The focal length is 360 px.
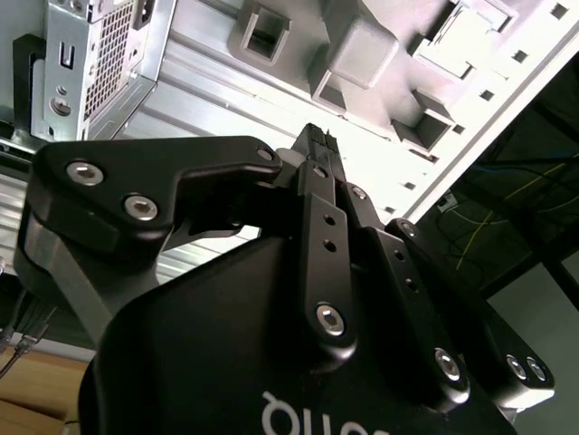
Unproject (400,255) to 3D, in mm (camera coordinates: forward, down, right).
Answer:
(106, 11, 33)

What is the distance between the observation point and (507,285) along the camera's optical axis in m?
1.736

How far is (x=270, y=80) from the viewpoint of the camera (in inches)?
13.20

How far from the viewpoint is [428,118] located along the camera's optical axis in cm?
34.5

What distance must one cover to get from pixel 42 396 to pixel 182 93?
1175 millimetres

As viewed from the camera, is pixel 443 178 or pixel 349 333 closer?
pixel 349 333

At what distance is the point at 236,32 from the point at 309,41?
0.063 metres

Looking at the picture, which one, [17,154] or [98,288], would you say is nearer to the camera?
[98,288]

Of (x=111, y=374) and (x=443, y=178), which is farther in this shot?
(x=443, y=178)

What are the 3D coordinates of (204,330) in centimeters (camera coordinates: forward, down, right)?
(6.4, 2.0, -1.5)

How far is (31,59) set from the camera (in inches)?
6.30

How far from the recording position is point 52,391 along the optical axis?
1.049 metres

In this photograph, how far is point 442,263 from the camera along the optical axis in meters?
0.121

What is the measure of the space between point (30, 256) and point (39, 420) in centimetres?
141.1

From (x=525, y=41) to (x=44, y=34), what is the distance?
361 mm

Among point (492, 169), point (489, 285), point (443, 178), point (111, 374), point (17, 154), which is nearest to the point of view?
point (111, 374)

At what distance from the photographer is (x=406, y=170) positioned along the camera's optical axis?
401mm

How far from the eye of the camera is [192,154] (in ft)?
0.326

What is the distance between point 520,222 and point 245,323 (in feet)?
5.425

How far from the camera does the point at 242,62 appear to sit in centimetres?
32.4

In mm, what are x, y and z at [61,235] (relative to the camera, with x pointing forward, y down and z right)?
(75, 4, -47)

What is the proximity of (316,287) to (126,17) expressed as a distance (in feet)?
0.786

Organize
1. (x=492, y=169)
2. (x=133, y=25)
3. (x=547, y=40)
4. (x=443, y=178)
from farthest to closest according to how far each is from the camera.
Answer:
(x=492, y=169) > (x=443, y=178) > (x=547, y=40) > (x=133, y=25)
